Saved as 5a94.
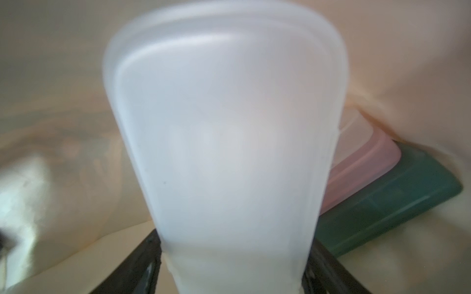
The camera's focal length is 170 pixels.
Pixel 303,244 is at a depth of three inches.
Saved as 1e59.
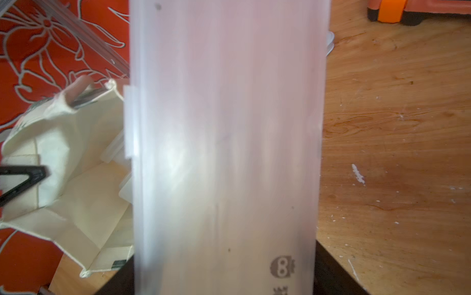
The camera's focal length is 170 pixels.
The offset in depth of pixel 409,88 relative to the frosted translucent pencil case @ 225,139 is eight inches.
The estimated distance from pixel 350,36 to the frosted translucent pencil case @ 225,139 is seventeen inches.
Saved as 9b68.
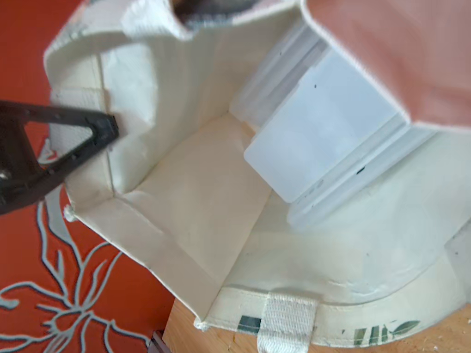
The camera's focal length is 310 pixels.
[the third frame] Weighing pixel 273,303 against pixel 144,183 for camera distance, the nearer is pixel 273,303.
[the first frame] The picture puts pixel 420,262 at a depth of five inches.
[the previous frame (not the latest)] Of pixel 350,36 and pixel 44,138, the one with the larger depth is pixel 350,36.
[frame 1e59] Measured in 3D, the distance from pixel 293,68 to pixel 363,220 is ten inches.
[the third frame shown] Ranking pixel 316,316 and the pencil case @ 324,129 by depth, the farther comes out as the pencil case @ 324,129.
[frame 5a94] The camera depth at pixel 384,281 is six inches.
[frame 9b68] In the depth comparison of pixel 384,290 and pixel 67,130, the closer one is pixel 384,290.
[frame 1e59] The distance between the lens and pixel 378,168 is ten inches.
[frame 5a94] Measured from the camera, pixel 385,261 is six inches away.
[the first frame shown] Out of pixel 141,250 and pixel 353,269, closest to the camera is pixel 141,250.
